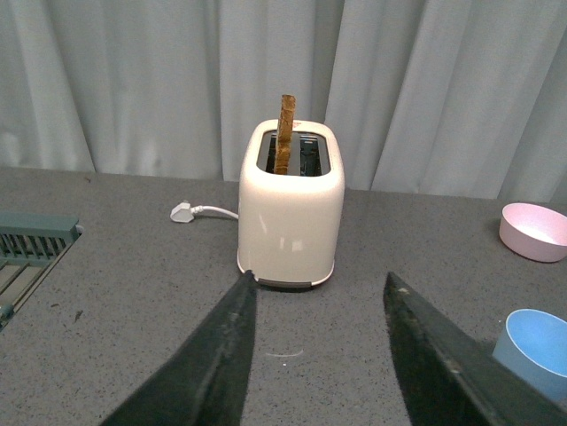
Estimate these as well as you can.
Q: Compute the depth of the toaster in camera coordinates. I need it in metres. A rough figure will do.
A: 0.41 metres
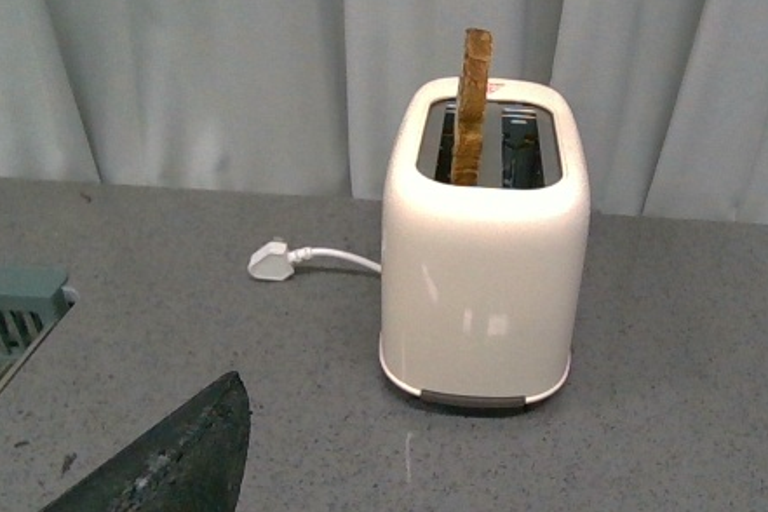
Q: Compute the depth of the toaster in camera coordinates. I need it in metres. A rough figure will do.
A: 0.40 metres
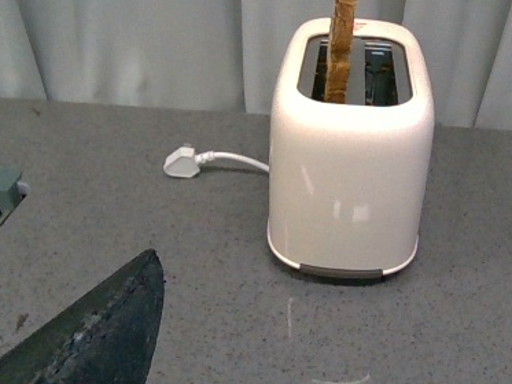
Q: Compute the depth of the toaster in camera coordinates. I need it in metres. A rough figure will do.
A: 0.40 metres
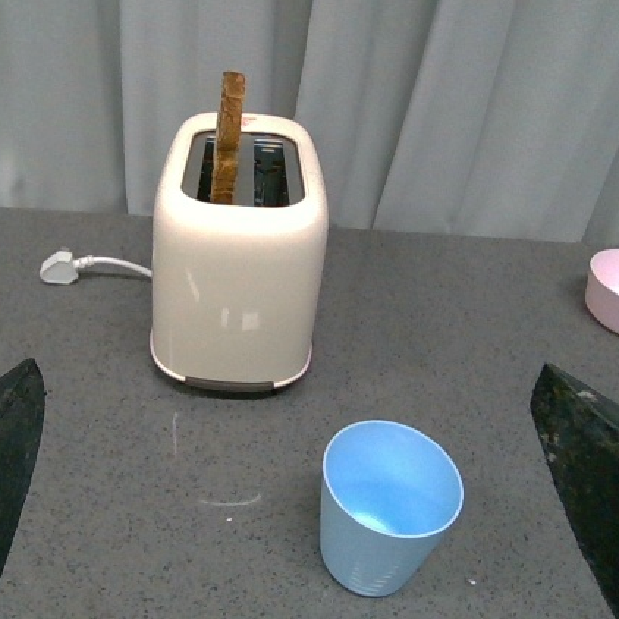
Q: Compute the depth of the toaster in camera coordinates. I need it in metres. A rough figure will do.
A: 0.41 metres
